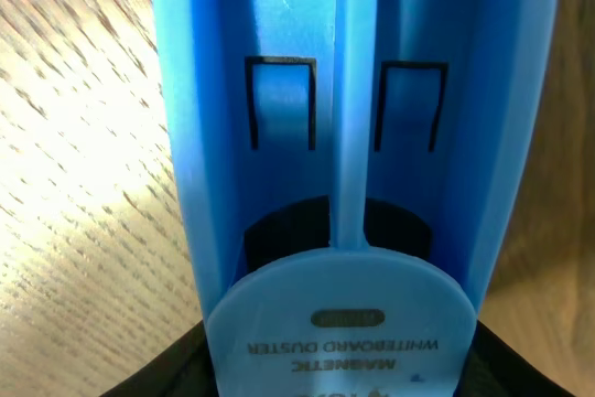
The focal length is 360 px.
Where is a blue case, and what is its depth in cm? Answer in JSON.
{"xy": [353, 104], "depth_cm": 5.4}
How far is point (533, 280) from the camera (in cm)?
10.1
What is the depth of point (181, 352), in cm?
6.8
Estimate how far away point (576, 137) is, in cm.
7.9
